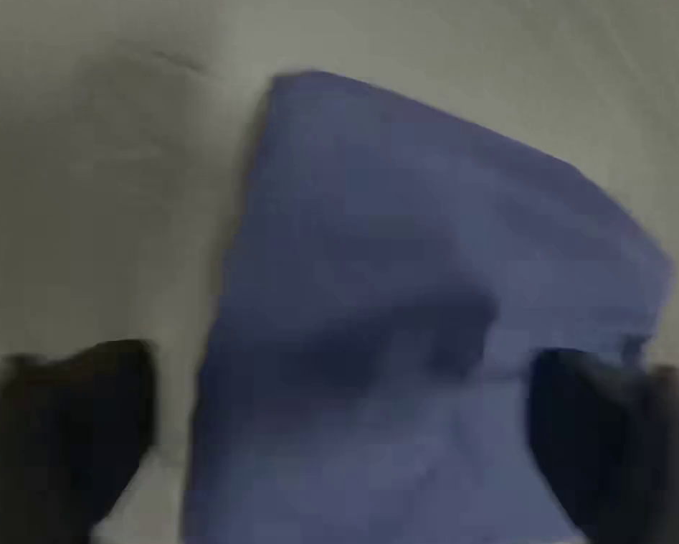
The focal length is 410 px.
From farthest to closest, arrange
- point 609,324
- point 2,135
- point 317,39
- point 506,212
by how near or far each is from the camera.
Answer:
point 609,324
point 506,212
point 317,39
point 2,135

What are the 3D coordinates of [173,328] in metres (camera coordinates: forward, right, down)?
(0.144, -0.061, 0.023)

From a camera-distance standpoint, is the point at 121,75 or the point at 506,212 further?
the point at 506,212

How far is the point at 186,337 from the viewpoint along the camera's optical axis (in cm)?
14.6

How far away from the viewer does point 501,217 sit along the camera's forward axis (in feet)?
0.65

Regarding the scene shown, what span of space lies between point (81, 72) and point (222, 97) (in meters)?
0.06

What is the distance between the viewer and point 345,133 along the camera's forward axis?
0.17 metres

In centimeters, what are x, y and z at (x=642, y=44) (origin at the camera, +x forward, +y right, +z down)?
(32.7, 35.2, -23.6)

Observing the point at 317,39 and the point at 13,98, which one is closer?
the point at 13,98

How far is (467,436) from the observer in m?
0.18

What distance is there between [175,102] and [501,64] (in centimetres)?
19.8

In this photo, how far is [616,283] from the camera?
229 millimetres

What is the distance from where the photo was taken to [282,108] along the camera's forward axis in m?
0.16

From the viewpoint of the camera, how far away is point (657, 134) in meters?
0.30

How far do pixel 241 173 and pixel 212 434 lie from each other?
0.340 ft

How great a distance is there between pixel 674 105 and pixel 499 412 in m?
0.41

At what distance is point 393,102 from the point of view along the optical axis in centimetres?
18.2

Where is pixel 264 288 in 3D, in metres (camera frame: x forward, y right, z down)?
(0.158, -0.029, 0.007)

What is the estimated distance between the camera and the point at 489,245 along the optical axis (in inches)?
7.52

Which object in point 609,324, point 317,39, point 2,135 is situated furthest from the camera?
point 609,324

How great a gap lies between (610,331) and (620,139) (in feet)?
0.51

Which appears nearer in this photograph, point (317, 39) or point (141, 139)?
point (141, 139)

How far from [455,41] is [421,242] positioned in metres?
0.13
